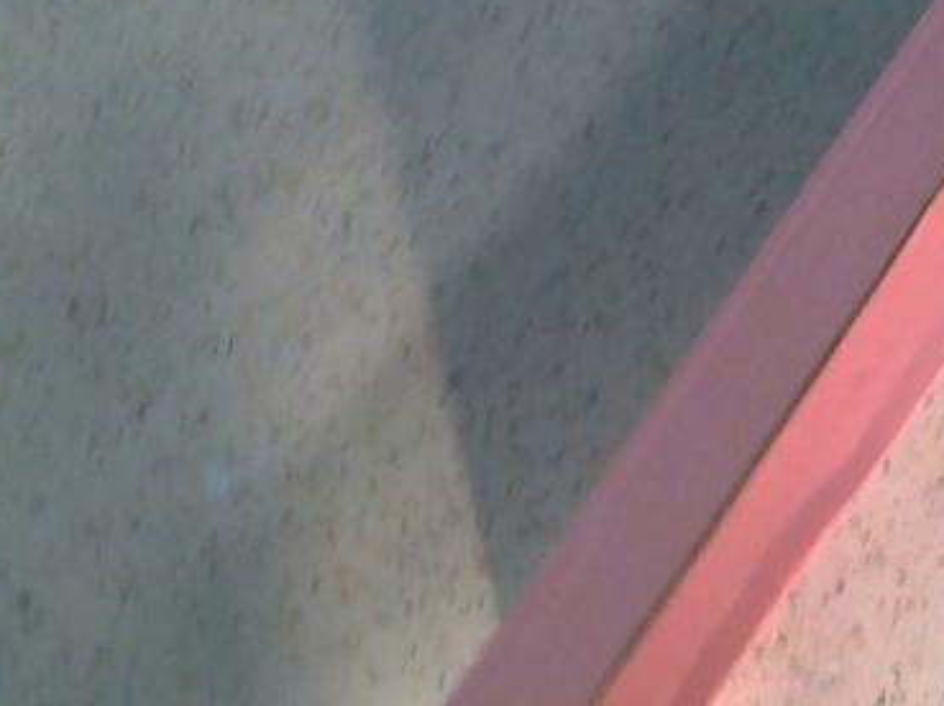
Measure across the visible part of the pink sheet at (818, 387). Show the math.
Physical size ≈ 3.0 cm
Edge pixels: (717, 318), (890, 436)
Size in pixels = √((890 - 717)² + (436 - 318)²) = 209 px
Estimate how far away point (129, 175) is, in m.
0.298
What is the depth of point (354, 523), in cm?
27.3
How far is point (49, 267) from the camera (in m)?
0.295
